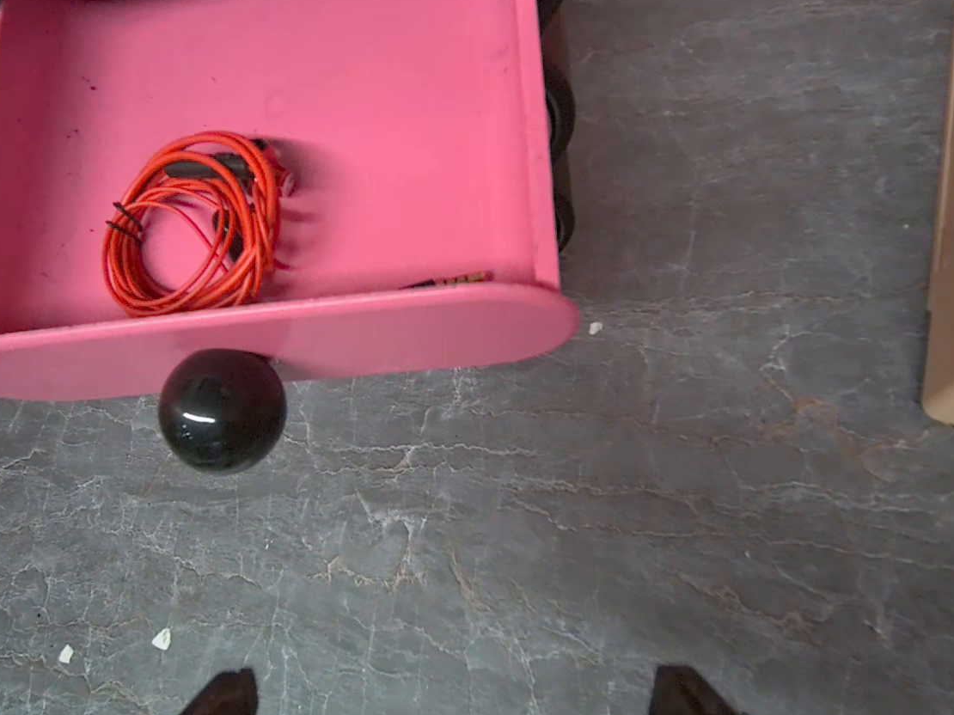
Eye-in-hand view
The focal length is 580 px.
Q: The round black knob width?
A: About 1.2 inches
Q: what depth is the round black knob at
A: About 5.4 inches
